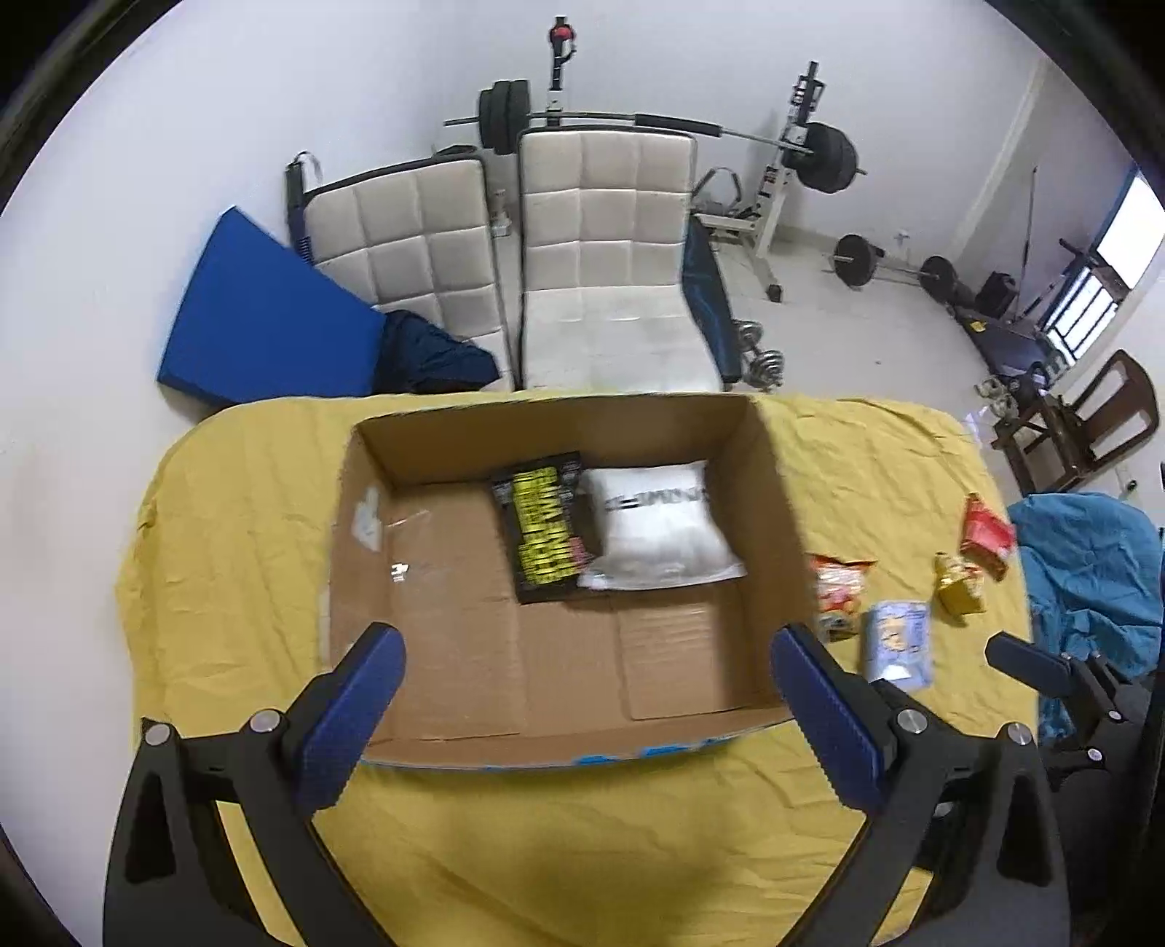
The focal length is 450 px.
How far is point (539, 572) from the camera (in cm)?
37.7
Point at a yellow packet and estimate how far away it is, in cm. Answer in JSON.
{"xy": [962, 591], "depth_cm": 35.9}
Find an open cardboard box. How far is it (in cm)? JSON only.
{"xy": [780, 503], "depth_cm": 32.6}
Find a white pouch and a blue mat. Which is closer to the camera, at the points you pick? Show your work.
White pouch: at (656, 529), depth ≈ 34.7 cm
Blue mat: at (255, 321), depth ≈ 50.5 cm
Compare the depths: 34.7 < 50.5
Closer to the camera: white pouch
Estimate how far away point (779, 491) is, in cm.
32.8
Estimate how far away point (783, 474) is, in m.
0.323
